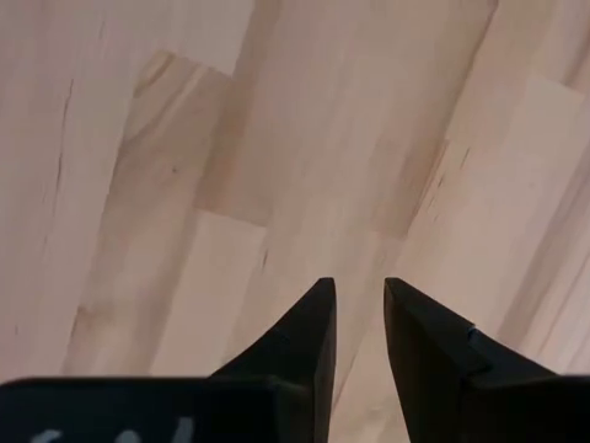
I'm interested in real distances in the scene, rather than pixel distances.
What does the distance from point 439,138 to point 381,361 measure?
165 mm

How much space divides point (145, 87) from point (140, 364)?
0.548 ft

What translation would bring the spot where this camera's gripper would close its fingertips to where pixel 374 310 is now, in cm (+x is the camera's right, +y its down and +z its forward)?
(3.7, 4.4, 16.9)

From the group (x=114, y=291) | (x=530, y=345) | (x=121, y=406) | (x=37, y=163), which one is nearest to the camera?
(x=121, y=406)

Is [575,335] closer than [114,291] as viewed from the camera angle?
No

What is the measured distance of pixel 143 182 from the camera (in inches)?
9.10

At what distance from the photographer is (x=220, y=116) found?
0.23 meters

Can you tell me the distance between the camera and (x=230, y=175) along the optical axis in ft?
0.78

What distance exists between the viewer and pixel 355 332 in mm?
279

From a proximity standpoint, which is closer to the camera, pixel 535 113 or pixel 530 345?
pixel 535 113

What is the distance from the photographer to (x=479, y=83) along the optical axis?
0.25 meters

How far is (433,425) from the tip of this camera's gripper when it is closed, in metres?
0.04

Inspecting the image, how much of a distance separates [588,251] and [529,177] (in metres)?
0.09

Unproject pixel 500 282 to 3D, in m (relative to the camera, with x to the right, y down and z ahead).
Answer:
(0.158, 0.047, 0.290)

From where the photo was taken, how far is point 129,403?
0.116 ft

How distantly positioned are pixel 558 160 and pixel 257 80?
0.22 meters

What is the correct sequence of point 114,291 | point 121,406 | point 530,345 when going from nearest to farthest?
point 121,406, point 114,291, point 530,345

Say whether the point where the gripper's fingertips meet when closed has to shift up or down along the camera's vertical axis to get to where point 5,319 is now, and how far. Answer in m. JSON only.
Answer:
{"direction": "down", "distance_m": 0.036}

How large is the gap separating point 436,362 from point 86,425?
0.06 m

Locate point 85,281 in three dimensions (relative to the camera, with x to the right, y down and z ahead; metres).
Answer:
(-0.120, 0.034, 0.239)

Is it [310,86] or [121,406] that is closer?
[121,406]

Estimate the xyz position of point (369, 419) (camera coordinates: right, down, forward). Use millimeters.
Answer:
(58, 152, 300)

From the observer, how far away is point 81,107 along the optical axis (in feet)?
0.71

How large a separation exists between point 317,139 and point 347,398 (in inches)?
7.46

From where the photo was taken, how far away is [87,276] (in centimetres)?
23.8

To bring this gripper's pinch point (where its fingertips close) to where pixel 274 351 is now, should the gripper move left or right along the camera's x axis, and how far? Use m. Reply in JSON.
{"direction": "left", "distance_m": 0.023}

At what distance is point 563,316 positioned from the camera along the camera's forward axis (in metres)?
0.31
